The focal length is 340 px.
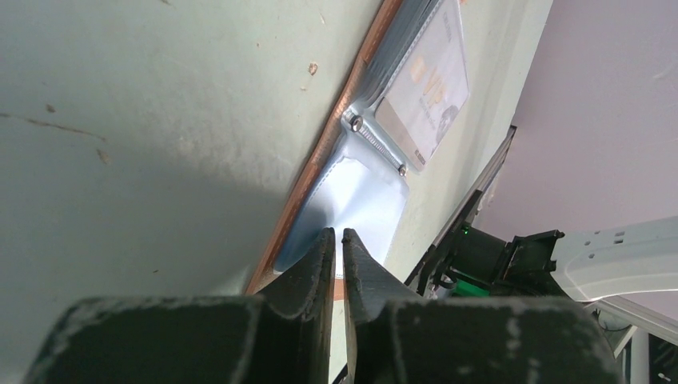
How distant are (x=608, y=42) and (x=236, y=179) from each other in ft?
2.08

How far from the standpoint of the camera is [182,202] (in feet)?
0.29

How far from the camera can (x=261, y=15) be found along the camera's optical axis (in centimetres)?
8.6

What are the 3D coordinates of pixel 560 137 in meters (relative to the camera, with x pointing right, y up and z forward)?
(0.396, 0.101, 0.612)

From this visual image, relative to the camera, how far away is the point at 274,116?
10.4cm

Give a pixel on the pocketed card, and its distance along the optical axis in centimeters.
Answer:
[423, 91], 15.0 centimeters

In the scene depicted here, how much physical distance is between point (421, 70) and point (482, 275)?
1.212ft

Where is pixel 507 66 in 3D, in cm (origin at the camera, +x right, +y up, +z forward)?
(18.2, 13.8, 37.2)

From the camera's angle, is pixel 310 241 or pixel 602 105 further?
pixel 602 105

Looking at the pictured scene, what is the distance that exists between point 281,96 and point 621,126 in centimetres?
65.6

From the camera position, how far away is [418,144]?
0.18 meters

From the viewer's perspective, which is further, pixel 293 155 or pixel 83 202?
pixel 293 155

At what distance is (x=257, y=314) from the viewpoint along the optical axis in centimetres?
3.5

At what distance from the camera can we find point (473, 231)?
46.4cm

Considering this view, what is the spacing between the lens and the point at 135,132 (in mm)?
71

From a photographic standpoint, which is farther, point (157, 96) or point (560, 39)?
point (560, 39)

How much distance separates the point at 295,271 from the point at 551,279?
379 mm

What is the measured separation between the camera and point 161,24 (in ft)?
0.22

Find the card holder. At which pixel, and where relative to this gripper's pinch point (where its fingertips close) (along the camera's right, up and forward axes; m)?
(320, 163), offset (-0.006, 0.029, -0.018)
